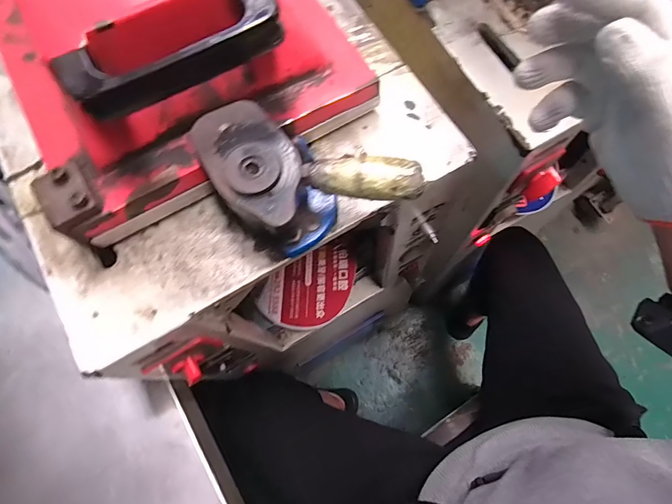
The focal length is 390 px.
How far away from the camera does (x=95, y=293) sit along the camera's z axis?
0.36 metres

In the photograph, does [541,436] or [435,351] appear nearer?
[541,436]

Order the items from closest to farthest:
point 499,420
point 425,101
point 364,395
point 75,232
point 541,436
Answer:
1. point 75,232
2. point 425,101
3. point 541,436
4. point 499,420
5. point 364,395

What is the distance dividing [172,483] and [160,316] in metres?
0.24

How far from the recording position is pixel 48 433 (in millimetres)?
479

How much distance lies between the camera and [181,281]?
1.183 feet

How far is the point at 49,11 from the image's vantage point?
0.922 ft

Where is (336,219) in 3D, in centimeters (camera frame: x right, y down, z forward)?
(0.2, -3.0, 36.5)

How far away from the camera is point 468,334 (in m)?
1.18

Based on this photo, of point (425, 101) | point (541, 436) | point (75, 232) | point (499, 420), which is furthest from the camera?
point (499, 420)

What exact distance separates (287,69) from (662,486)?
421 mm

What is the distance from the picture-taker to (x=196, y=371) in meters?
0.40

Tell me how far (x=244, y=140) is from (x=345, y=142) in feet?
0.36

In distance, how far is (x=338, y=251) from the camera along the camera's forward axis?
2.333 ft

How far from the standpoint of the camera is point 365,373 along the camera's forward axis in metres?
1.23

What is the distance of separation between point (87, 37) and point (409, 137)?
0.26 m

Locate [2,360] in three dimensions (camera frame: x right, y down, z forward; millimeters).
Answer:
(-389, 128, 509)

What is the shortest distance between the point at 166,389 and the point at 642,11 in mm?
554

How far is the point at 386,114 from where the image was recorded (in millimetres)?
398

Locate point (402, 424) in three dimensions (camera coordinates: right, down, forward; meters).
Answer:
(0.197, 0.503, 1.128)

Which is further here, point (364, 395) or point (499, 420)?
point (364, 395)

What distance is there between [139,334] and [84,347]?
0.146 ft

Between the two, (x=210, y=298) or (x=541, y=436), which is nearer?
(x=210, y=298)
